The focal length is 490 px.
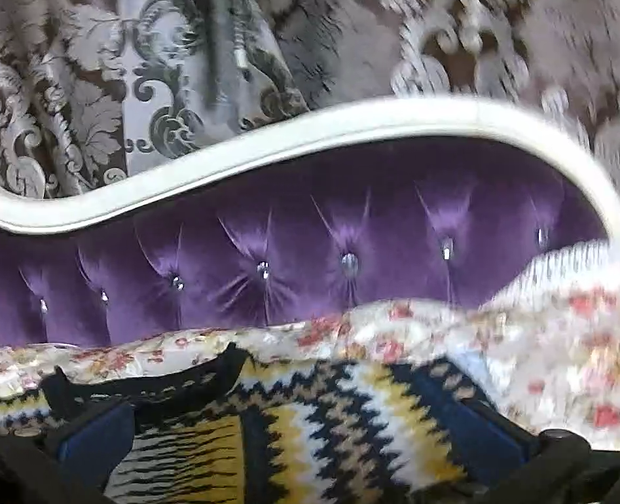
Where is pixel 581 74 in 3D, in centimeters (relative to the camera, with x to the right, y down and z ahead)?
(27.7, -18.7, 42.6)

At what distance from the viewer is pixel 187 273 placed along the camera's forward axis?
480 mm

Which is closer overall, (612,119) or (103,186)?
(612,119)

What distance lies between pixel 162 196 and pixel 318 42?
0.228 meters

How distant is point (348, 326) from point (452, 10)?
33.4 cm

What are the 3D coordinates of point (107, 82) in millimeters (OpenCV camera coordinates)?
(-221, -191, 488)

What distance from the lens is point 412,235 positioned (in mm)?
447

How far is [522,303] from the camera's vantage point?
1.343 ft

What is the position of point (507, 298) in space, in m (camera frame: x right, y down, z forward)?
(0.183, 0.040, 0.427)

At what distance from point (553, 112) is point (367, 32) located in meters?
0.209

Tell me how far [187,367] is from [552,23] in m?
0.481

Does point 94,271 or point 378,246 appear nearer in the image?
point 378,246

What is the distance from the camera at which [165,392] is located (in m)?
0.355

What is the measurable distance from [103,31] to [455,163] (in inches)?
15.54

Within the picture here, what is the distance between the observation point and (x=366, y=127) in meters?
0.466

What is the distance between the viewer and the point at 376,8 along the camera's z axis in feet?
1.443

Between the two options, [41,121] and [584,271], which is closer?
[584,271]

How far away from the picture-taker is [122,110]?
50.4 cm

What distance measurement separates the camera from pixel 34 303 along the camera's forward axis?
20.42 inches

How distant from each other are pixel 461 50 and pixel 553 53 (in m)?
0.098

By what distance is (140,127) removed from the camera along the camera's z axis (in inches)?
19.49
